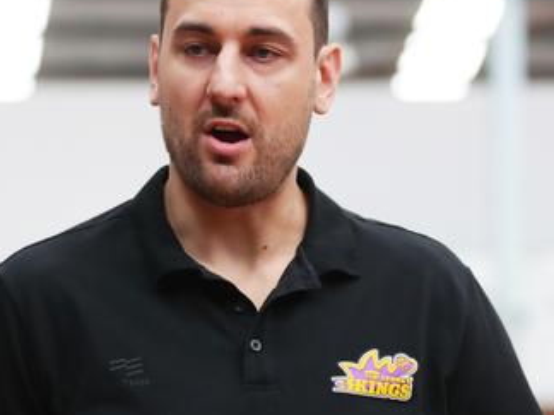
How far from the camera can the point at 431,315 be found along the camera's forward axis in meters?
2.06

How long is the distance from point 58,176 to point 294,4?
10103 millimetres

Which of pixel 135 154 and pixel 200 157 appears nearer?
pixel 200 157

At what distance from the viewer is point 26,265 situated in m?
2.02

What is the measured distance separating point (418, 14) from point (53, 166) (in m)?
5.99

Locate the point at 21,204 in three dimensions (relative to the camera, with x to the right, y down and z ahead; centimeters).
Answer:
(-163, -2, 1188)

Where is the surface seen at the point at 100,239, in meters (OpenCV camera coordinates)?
(-0.20, 0.04, 2.07)

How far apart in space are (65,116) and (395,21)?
5.90m

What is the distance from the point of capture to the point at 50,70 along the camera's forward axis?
691 inches

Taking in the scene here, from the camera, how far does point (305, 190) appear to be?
7.06 ft

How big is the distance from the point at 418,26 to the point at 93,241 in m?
15.4

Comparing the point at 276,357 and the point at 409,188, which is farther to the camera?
the point at 409,188

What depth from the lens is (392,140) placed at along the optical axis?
12.4m

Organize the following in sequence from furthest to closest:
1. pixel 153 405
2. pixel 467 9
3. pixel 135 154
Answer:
pixel 467 9
pixel 135 154
pixel 153 405

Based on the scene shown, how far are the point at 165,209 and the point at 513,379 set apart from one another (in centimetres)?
43

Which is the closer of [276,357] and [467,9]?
[276,357]

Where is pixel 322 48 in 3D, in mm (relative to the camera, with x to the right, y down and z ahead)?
(50, -175, 2049)

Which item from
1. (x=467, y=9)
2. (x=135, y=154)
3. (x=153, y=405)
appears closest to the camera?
(x=153, y=405)

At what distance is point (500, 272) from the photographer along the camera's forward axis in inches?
436

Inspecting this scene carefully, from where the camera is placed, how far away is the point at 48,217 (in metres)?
11.9

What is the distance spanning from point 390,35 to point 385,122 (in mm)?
5275

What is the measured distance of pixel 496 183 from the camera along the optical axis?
1109cm

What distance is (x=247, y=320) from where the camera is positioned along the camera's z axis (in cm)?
197
